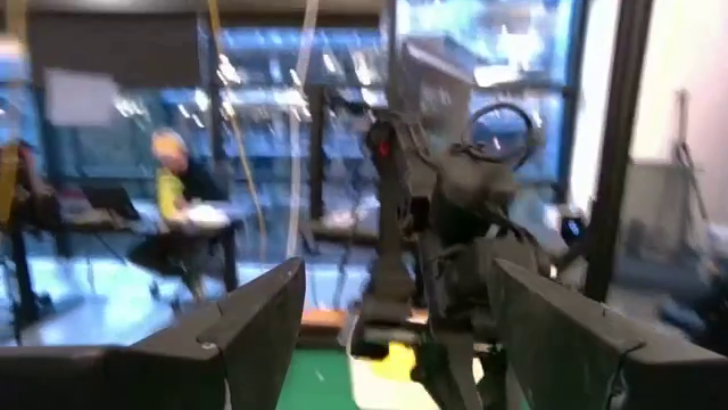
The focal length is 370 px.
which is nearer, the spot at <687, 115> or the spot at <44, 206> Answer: the spot at <44, 206>
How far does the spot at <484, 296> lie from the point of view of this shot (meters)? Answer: 0.27 m
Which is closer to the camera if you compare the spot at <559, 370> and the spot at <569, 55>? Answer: the spot at <559, 370>
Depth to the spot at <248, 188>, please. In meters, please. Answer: 3.28 m
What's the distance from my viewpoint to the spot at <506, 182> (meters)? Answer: 0.29 m
